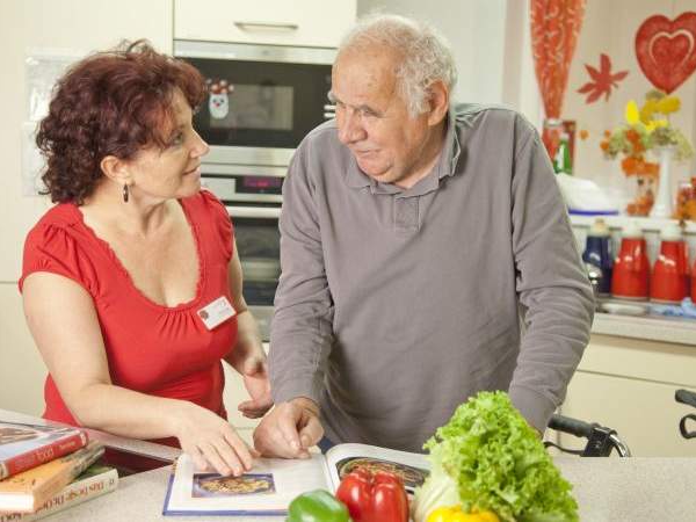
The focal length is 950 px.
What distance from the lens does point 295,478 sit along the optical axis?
1407mm

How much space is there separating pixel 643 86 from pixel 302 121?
2483 mm

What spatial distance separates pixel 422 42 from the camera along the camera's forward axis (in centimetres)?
169

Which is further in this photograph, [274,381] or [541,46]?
[541,46]

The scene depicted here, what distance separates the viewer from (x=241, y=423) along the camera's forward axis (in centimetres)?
367

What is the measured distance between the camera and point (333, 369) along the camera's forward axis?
1924 millimetres

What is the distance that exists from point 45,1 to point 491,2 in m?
1.96

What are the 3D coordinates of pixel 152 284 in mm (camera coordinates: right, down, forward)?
(-383, 47, 1869)

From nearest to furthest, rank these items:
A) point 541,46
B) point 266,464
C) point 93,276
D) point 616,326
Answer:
point 266,464 → point 93,276 → point 616,326 → point 541,46

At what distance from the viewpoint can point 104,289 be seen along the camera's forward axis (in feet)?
5.80

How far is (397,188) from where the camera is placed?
5.93 ft

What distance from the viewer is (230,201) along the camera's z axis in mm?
3623

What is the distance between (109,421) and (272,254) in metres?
2.09

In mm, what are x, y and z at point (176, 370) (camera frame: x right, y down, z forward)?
(-335, 214, 1866)

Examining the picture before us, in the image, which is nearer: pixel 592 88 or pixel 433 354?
pixel 433 354

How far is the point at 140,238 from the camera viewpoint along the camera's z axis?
1.91 metres

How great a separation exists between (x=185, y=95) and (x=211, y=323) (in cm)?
46

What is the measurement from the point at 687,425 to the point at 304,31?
1.94m

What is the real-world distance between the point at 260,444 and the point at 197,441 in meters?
0.12

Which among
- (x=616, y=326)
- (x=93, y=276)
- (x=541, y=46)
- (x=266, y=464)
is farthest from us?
(x=541, y=46)

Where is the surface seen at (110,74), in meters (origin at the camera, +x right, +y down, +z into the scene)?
(-0.45, -0.36, 1.82)

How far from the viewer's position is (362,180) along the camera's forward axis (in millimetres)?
1832
